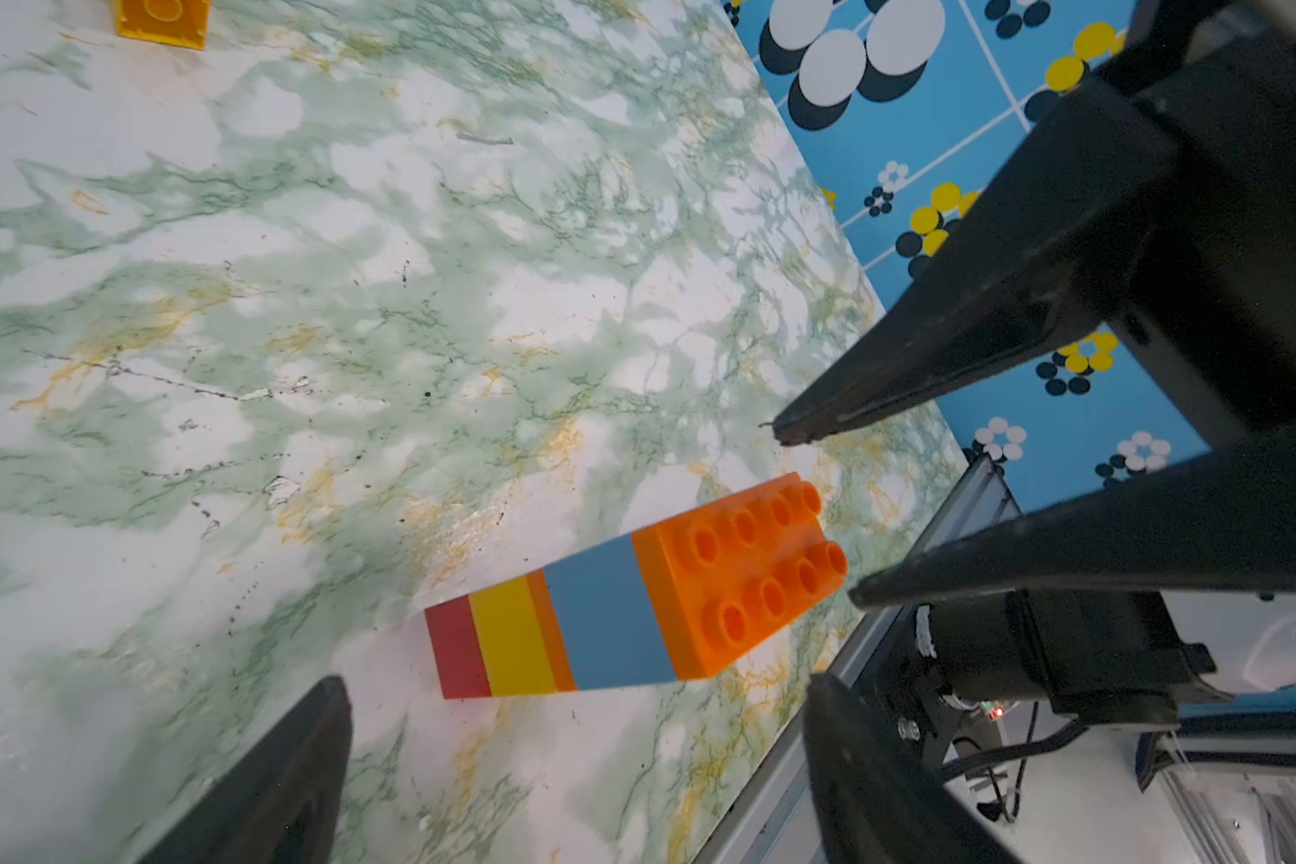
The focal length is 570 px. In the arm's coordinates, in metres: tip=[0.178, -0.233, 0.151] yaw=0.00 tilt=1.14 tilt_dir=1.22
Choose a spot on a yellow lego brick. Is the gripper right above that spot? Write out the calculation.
Yellow lego brick: at (502, 606)
Where the gripper would land: (322, 731)
Gap right in the picture ≈ 0.031 m
Gap up in the picture ≈ 0.031 m
Picture right, in the arm's axes = (cos(yaw), sin(yaw)) = (cos(0.00), sin(0.00)) = (1.000, 0.000)
Picture up, in the arm's axes = (-sin(yaw), cos(yaw)) = (0.000, 1.000)
Move = gap right · picture right + gap up · picture up = 0.031 · (1.000, 0.000) + 0.031 · (0.000, 1.000) = (0.031, 0.031) m
New position = tip + move = (0.178, -0.233) + (0.031, 0.031) = (0.209, -0.202) m
Length of the move = √(0.031² + 0.031²) = 0.044 m
Lined up (within 0.02 m)? 0.044 ≥ 0.02, so no
